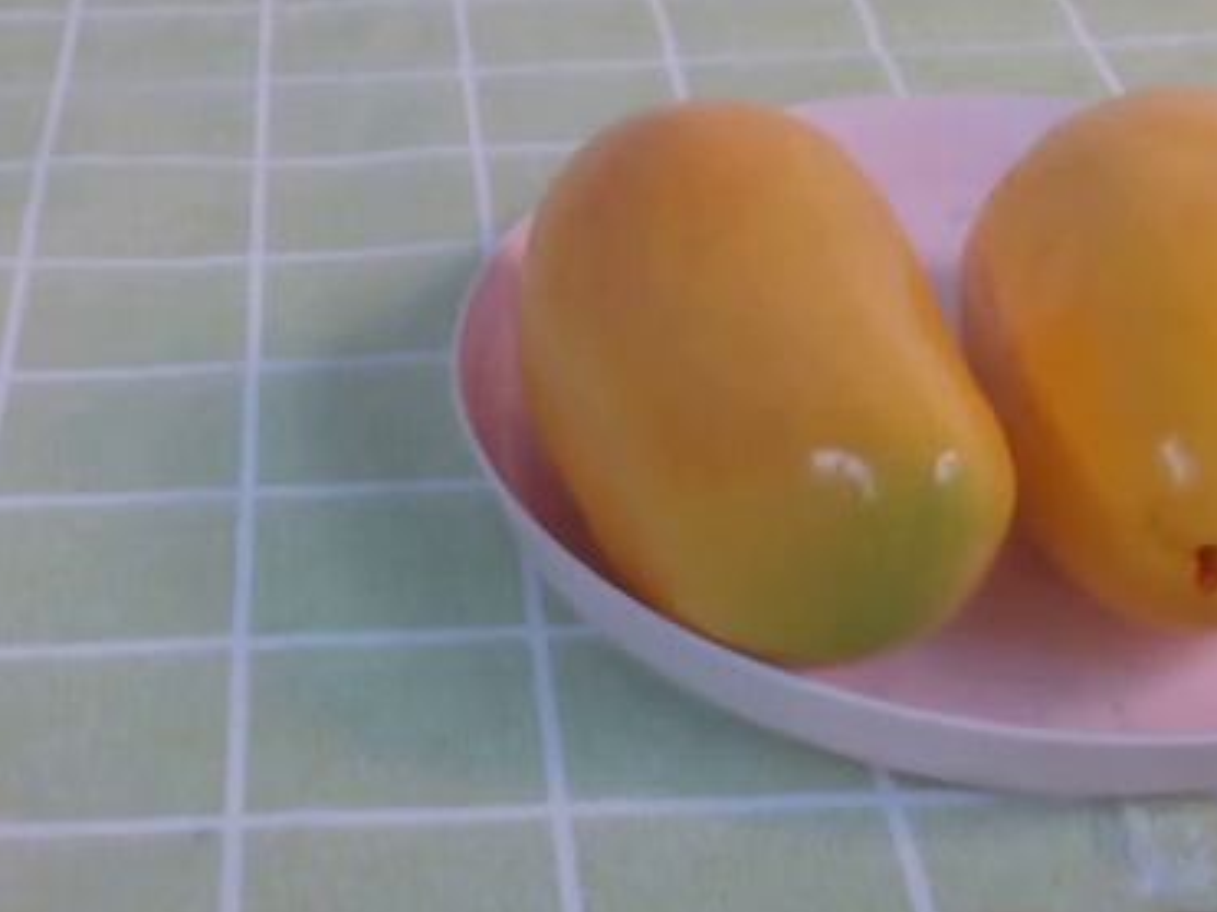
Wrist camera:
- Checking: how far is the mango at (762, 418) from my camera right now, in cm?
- It's 27.1cm away.
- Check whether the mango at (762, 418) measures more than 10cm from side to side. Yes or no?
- No
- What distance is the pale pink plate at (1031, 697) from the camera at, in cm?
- The depth is 30.0cm.
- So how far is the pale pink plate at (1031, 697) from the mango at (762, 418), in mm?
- Somewhere around 67mm.
